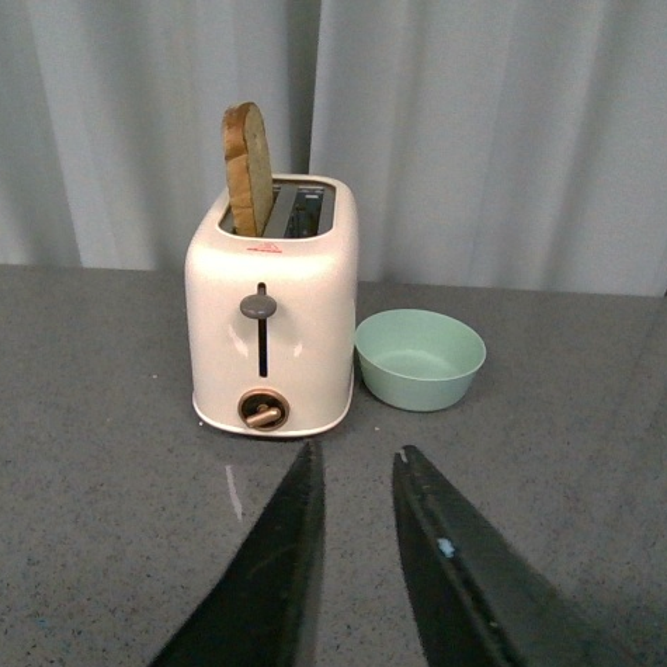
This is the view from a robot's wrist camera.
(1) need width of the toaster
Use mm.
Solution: 121 mm.
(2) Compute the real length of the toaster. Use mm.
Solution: 190 mm.
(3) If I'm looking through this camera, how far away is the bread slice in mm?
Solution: 431 mm.
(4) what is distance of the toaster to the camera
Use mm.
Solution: 378 mm.
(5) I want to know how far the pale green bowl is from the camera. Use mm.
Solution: 570 mm.
